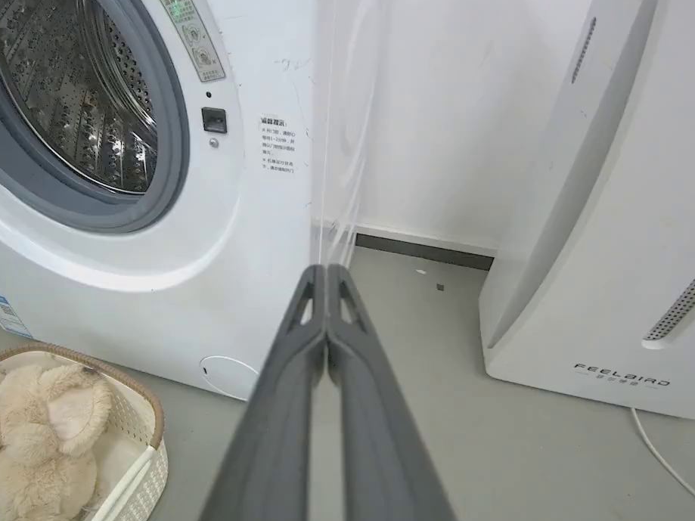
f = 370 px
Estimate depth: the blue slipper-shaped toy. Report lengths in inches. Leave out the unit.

no blue slipper-shaped toy in view

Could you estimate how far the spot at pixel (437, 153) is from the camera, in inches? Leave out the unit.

31.7

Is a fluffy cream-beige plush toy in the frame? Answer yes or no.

yes

